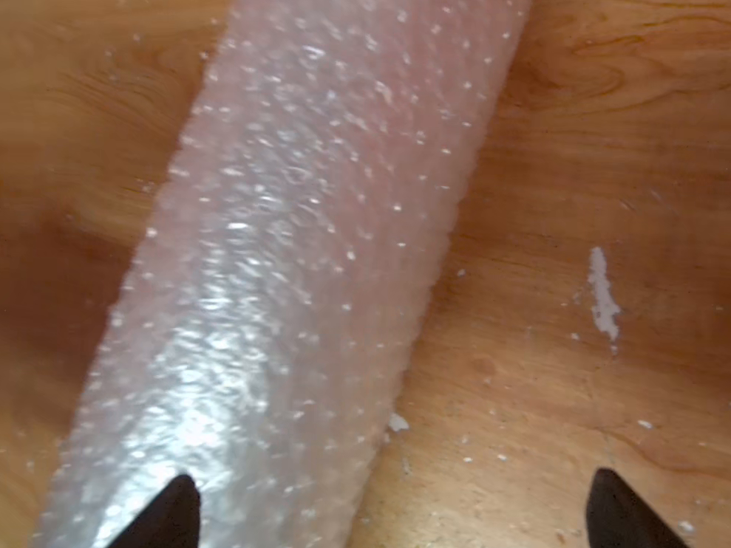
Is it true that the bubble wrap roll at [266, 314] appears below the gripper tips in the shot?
no
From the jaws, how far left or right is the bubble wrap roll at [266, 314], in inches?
left: 1.5 inches
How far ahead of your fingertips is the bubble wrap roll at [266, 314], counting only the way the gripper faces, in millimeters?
52 millimeters
